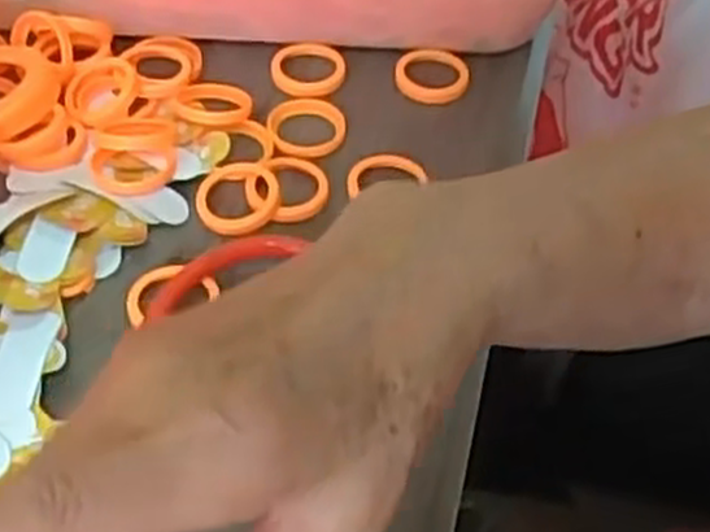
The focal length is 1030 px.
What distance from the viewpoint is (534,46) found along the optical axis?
507mm

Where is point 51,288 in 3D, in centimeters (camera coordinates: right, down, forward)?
(-11.4, 0.9, 39.6)

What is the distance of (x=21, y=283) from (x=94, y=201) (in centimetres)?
5.2

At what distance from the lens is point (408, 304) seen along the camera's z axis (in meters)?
0.235

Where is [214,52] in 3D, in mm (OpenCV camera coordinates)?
(-67, -103, 516)

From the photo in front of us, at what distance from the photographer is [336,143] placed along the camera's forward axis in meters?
0.467

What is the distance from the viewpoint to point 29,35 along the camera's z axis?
19.26 inches

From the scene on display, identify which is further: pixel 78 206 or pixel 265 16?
pixel 265 16

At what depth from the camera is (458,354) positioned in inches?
9.17

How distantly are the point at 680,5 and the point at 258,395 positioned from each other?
442 millimetres

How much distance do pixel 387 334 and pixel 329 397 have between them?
0.075ft

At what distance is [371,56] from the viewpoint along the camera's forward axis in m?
0.508

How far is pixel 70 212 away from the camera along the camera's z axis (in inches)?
16.63

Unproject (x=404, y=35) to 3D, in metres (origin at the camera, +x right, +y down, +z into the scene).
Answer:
(0.024, -0.108, 0.495)

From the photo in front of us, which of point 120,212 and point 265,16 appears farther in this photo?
point 265,16

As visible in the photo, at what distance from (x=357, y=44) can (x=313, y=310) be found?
1.001 ft

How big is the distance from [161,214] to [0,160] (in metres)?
0.076

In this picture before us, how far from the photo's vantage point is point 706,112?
13.14 inches

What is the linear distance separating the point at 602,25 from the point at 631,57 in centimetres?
4.6

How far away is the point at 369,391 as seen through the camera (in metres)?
0.219
